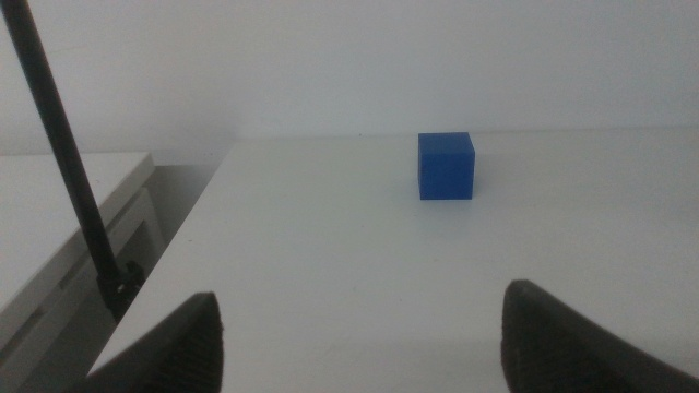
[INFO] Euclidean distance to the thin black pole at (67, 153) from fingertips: 379 mm.
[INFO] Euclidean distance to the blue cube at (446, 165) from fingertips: 350 mm.
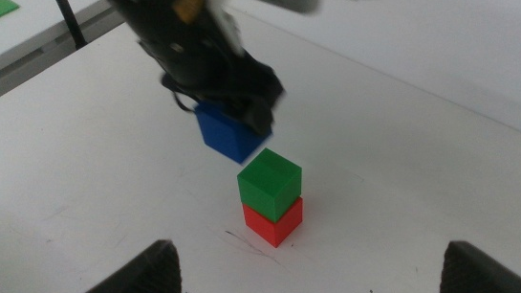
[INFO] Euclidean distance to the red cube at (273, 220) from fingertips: 356 mm.
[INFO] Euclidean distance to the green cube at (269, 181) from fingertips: 329 mm.
